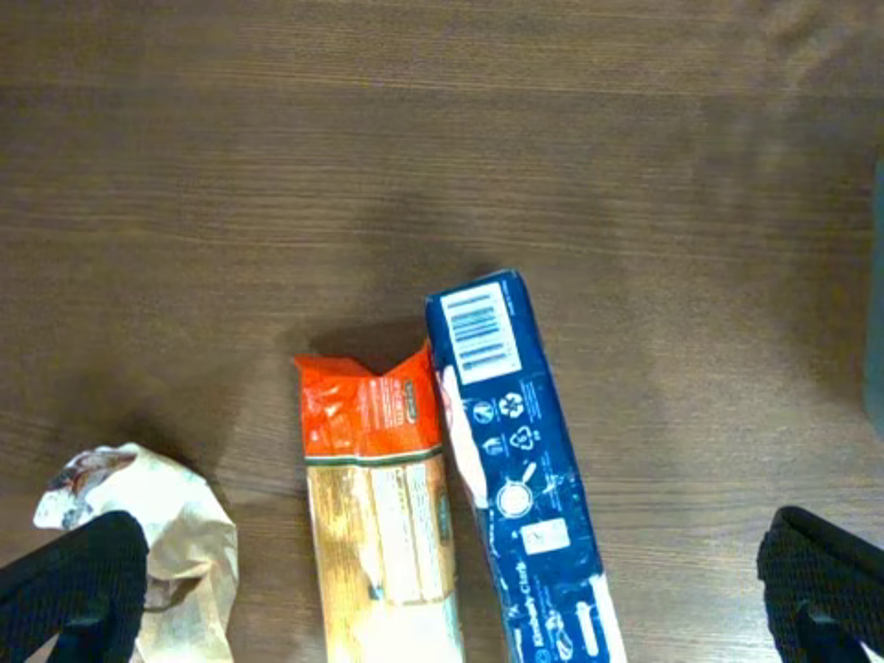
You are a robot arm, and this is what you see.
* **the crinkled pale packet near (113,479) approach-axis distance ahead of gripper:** 19 cm
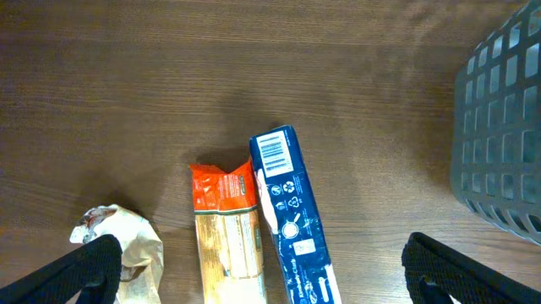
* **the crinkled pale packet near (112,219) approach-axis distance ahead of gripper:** 19 cm
